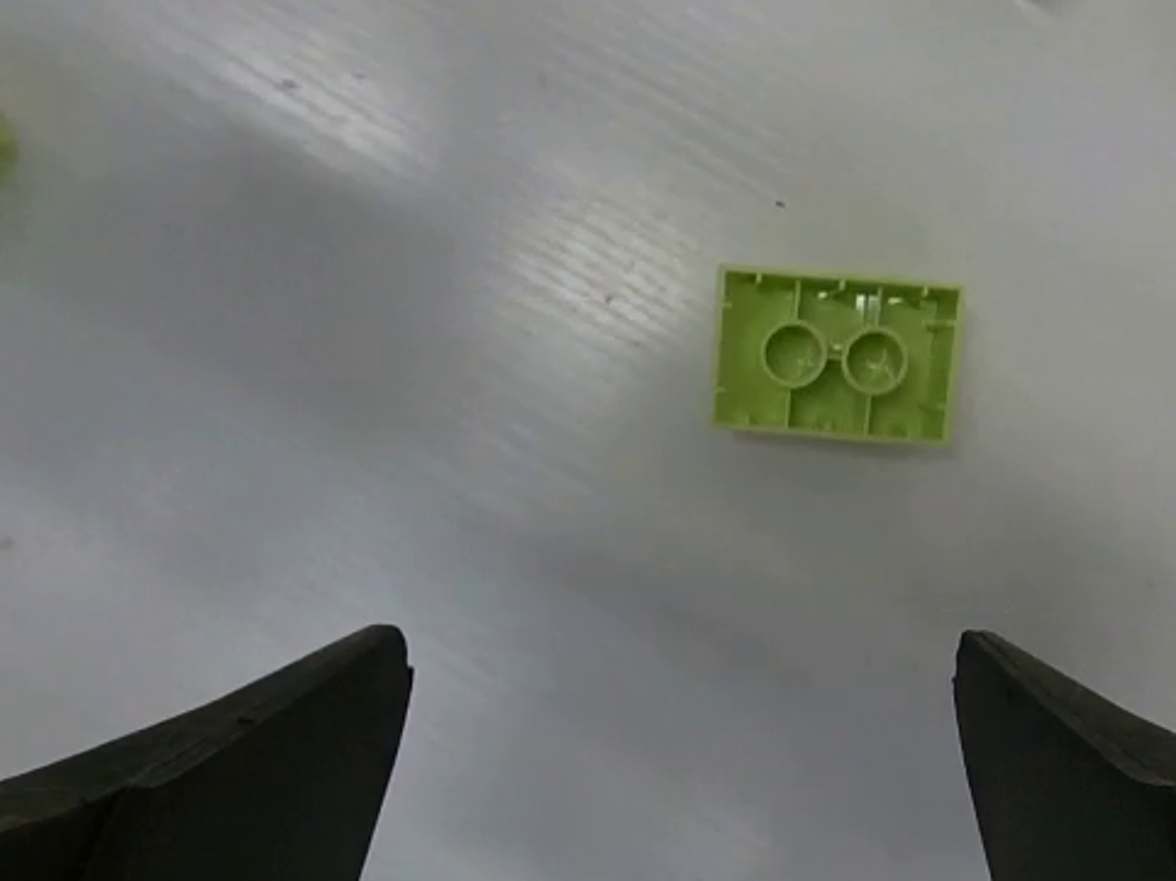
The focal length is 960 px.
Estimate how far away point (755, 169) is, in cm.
19.8
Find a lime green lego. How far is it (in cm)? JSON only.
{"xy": [847, 357], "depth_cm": 18.5}
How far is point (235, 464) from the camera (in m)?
0.208
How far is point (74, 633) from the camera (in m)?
0.215
